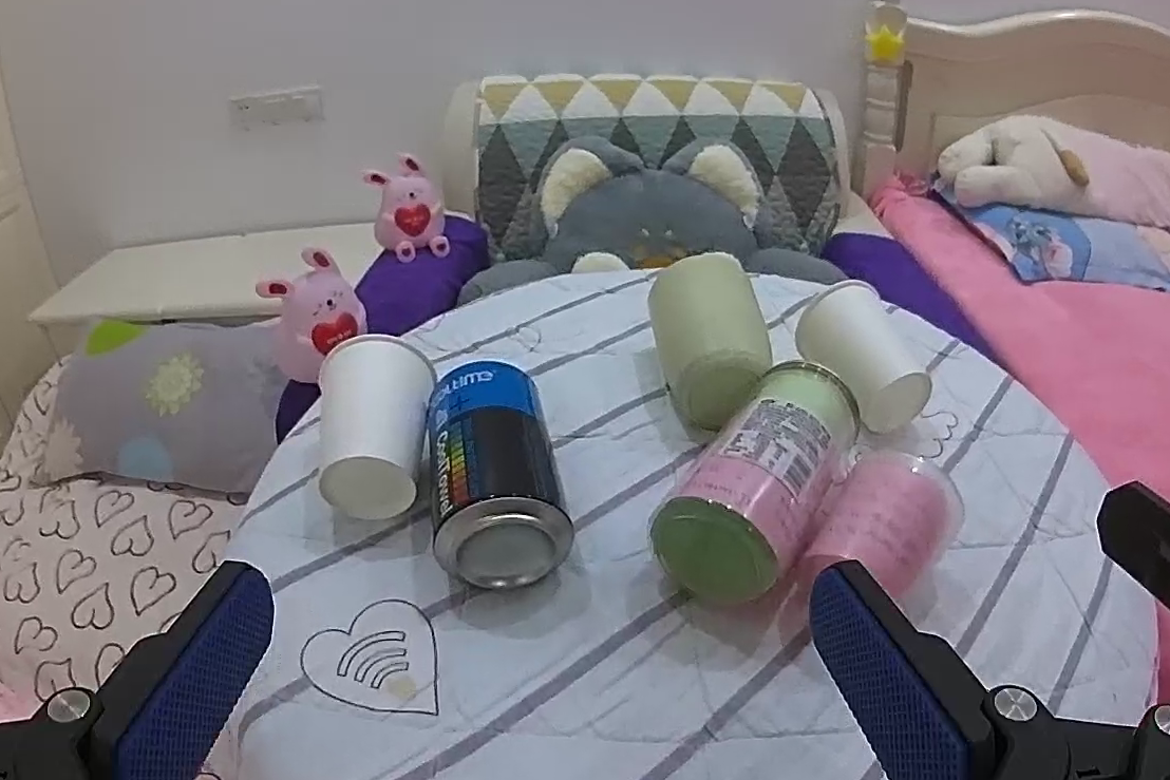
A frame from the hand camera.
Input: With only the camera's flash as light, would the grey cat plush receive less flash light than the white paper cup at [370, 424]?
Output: Yes
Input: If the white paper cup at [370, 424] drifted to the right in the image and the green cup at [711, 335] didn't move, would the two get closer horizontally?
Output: Yes
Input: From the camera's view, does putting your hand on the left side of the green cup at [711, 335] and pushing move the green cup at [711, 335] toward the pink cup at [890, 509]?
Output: Yes
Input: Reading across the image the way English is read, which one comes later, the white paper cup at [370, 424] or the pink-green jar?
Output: The pink-green jar
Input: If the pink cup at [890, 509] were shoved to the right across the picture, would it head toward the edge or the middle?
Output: The edge
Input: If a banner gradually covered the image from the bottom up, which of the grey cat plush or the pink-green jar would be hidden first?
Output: The pink-green jar
